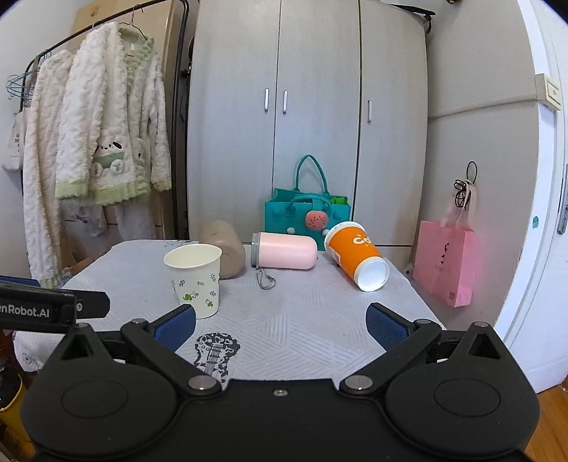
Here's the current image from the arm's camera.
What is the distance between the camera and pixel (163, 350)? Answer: 2.7 in.
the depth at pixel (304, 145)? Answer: 38.9 in.
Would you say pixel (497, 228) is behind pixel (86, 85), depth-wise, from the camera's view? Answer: Yes.
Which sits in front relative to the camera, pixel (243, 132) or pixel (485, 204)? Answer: Pixel (485, 204).
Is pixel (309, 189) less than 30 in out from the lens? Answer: No.
